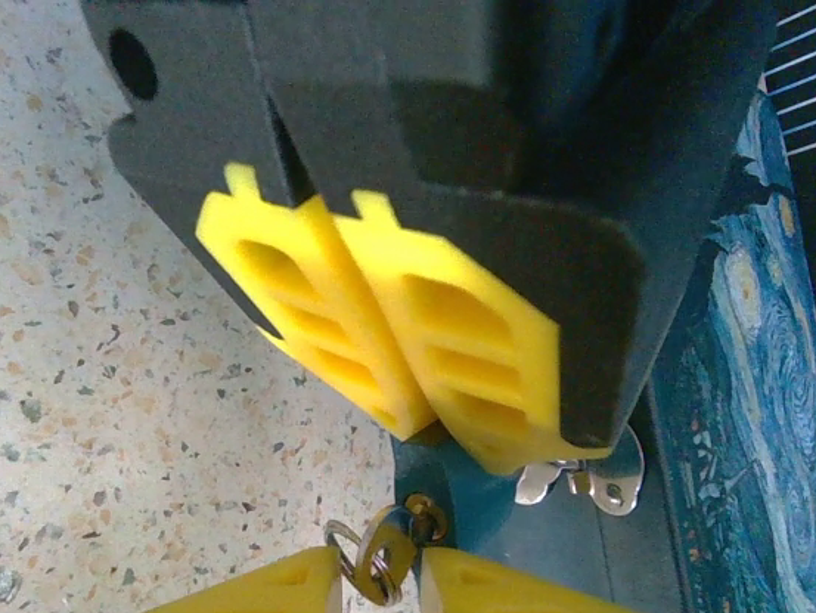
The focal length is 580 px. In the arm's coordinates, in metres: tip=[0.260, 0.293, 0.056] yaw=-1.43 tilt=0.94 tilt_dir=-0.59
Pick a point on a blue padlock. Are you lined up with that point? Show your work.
Blue padlock: pixel (468, 494)
Where the gripper would land if it went straight down: (382, 575)
Offset right in the image ≈ 0.006 m
Offset up in the image ≈ 0.013 m
Image right, in the arm's axes = (cos(yaw), sin(yaw)) = (cos(-1.43), sin(-1.43)) = (0.140, -0.990)
Image up, in the arm's axes = (-sin(yaw), cos(yaw)) = (0.990, 0.140)
Move = offset right × image right + offset up × image up = 0.006 × (0.140, -0.990) + 0.013 × (0.990, 0.140) = (0.014, -0.004) m
Target = tip + move = (0.260, 0.293) + (0.014, -0.004) = (0.274, 0.289) m
Distance to move = √(0.014² + (-0.004)²) = 0.015 m
Lined up (within 0.02 m)? 0.015 < 0.02, so yes
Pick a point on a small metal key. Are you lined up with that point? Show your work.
Small metal key: pixel (382, 550)
Where the gripper would land if it went straight down: (382, 575)
Offset right in the image ≈ -0.004 m
Offset up in the image ≈ 0.005 m
Image right, in the arm's axes = (cos(yaw), sin(yaw)) = (cos(-1.43), sin(-1.43)) = (0.140, -0.990)
Image up, in the arm's axes = (-sin(yaw), cos(yaw)) = (0.990, 0.140)
Move = offset right × image right + offset up × image up = -0.004 × (0.140, -0.990) + 0.005 × (0.990, 0.140) = (0.004, 0.005) m
Target = tip + move = (0.260, 0.293) + (0.004, 0.005) = (0.264, 0.298) m
Distance to move = √(0.004² + 0.005²) = 0.006 m
Lined up (within 0.02 m)? 0.006 < 0.02, so yes
